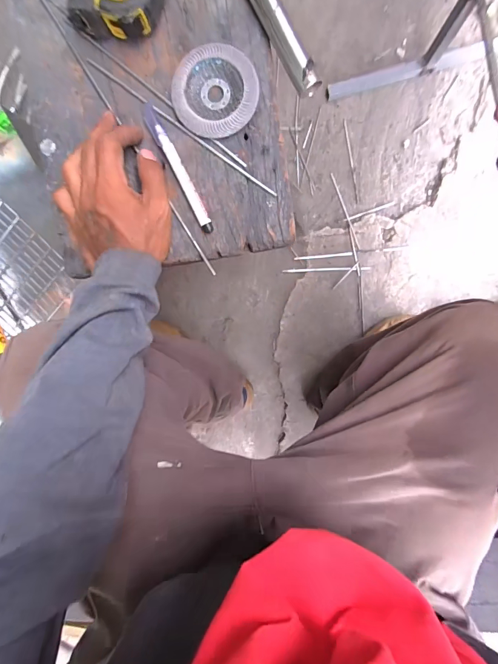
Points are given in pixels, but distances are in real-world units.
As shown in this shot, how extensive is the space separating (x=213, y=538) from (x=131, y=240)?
31.4 cm

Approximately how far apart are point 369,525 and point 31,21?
22.99 inches

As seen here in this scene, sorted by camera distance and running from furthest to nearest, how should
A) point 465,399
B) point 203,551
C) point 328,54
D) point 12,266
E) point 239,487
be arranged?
point 328,54, point 12,266, point 203,551, point 239,487, point 465,399

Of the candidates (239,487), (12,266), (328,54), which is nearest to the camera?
(239,487)

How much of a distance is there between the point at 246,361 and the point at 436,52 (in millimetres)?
673

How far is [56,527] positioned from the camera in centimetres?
22.1

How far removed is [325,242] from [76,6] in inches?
21.25

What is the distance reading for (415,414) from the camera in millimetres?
313

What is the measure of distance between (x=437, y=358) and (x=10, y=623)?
0.330 metres

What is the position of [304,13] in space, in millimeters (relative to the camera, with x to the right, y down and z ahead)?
(105, -606, 689)

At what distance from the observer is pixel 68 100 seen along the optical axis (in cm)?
36.1

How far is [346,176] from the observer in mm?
732

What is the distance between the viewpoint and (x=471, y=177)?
72.1 cm

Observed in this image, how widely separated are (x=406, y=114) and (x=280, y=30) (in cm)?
49.4

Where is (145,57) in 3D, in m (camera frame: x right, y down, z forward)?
(-0.101, -0.268, 0.353)

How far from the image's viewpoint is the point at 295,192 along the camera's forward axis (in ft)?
2.422

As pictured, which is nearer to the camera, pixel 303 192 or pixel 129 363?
pixel 129 363

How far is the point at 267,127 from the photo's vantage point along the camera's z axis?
35.7 cm

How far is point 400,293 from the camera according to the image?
0.744 meters

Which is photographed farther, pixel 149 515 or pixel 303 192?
pixel 303 192

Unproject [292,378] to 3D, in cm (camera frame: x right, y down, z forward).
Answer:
(9.4, 10.1, 77.8)

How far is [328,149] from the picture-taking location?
0.726 metres
